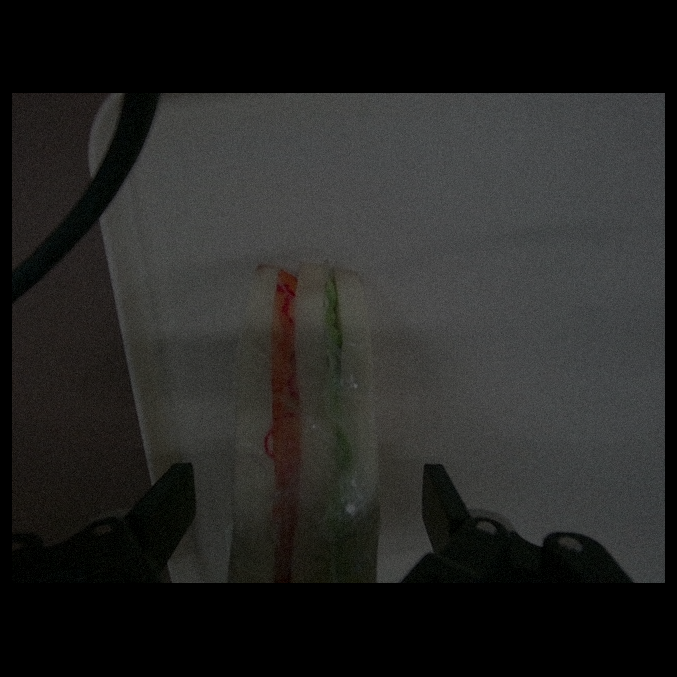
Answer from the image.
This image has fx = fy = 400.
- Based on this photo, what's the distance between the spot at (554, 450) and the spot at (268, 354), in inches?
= 5.6
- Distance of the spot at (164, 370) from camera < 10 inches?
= Yes
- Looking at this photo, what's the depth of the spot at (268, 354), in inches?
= 5.6
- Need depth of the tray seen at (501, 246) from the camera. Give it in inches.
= 6.7
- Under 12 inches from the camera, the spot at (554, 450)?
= Yes
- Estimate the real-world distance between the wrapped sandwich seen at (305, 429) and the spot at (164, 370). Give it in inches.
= 3.8
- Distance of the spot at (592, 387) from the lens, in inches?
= 7.0
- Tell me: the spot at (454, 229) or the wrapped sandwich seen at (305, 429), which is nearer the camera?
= wrapped sandwich seen at (305, 429)
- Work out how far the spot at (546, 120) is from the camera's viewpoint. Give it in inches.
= 6.3
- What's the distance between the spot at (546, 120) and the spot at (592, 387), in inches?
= 4.6
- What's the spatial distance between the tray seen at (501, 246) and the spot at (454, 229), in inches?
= 0.8
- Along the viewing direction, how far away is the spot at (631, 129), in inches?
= 6.2
